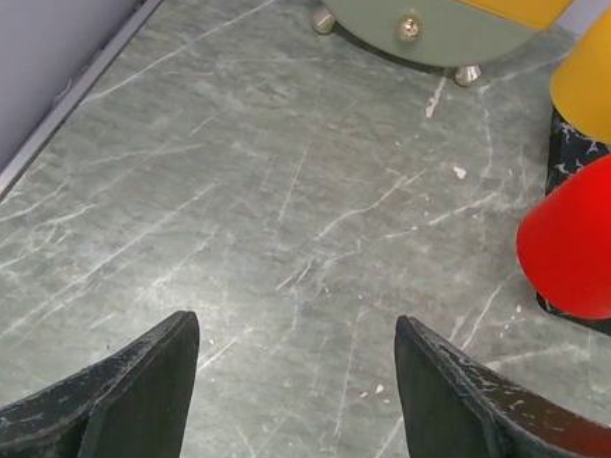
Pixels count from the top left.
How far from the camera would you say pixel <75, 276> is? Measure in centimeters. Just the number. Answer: 38.7
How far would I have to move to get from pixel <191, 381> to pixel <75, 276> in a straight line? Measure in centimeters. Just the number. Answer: 28.0
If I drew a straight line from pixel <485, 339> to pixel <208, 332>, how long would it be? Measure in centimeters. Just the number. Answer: 21.6
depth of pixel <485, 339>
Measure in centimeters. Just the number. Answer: 43.2
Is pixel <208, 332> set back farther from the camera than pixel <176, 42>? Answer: no
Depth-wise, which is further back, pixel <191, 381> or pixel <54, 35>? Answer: pixel <54, 35>
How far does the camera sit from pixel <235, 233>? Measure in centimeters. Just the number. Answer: 43.0
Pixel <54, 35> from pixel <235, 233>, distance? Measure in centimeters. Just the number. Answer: 21.9
